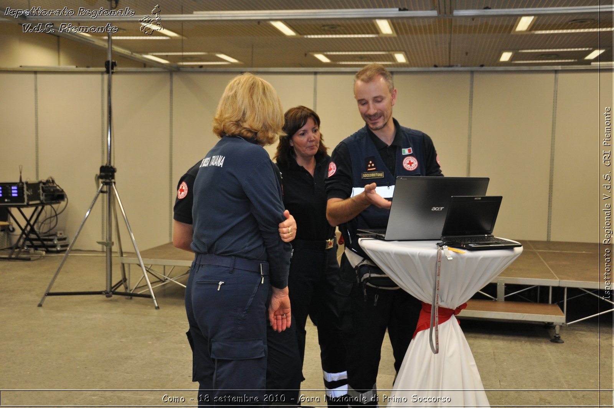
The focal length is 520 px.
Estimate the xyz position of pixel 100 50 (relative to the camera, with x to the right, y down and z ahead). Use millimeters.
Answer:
(-3850, -2867, 9641)

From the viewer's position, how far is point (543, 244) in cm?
595

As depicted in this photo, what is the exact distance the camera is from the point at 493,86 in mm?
6285

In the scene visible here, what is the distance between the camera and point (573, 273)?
429cm

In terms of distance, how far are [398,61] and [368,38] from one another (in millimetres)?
1971

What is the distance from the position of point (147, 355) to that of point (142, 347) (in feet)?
0.60

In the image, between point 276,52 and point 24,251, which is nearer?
point 24,251

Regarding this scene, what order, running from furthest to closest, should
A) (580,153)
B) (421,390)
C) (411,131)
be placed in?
(580,153) > (411,131) > (421,390)

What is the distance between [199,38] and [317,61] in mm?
2740

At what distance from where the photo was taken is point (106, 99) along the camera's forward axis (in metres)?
7.31

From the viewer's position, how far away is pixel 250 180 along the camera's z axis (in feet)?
5.66

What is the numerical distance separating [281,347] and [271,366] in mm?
87

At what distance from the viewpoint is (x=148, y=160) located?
7.17m

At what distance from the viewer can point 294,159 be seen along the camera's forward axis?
278cm

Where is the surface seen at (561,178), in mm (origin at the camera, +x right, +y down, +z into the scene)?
(3046, -308, 6191)

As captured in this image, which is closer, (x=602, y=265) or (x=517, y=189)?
(x=602, y=265)

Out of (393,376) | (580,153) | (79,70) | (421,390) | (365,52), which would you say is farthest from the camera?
(365,52)

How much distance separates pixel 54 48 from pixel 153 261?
239 inches

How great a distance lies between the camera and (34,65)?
26.3 feet

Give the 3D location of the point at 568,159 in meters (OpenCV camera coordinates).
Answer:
(3.12, -0.53, 6.17)

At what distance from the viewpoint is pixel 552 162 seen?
6.20m

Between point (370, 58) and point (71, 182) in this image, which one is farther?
point (370, 58)

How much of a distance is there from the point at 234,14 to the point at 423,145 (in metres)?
3.31
